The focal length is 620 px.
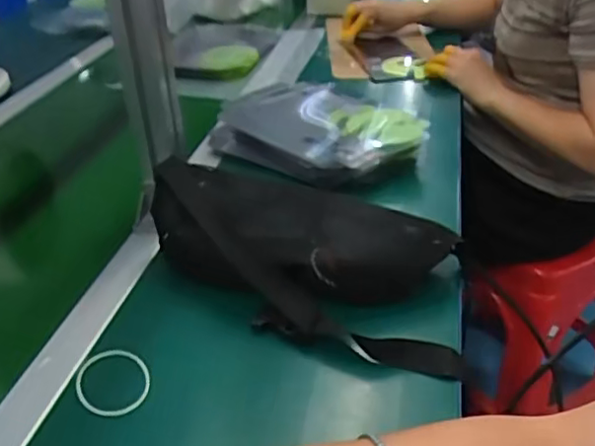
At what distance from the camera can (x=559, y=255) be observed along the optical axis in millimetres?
992

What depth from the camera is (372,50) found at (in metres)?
1.10

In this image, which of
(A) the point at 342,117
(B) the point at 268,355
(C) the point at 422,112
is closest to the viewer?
(B) the point at 268,355

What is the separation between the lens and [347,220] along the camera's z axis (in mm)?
567

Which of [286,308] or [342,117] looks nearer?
[286,308]

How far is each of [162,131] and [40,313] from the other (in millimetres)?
572

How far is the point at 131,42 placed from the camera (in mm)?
537

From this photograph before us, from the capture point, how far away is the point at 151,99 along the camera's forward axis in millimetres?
575

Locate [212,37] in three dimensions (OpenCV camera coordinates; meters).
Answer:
(-0.149, -0.325, 1.095)

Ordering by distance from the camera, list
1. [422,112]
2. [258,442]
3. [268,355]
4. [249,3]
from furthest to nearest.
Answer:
[249,3] > [422,112] > [268,355] > [258,442]

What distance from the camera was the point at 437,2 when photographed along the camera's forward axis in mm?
1137

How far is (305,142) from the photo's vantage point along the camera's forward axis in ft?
2.32

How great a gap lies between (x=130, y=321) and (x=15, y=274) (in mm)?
574

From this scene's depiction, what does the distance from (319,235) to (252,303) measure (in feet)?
0.28

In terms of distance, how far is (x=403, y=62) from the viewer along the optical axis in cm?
97.8

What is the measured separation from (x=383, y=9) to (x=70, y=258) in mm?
666

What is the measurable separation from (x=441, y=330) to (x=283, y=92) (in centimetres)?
39.4

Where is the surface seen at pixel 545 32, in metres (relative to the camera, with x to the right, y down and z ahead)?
(0.343, -0.265, 0.842)

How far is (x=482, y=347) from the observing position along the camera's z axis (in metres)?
1.37

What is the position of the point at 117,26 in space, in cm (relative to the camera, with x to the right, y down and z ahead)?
(-15.2, -16.7, 53.3)

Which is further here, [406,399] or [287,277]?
[287,277]

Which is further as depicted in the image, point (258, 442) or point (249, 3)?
point (249, 3)

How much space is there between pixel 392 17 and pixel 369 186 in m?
0.47
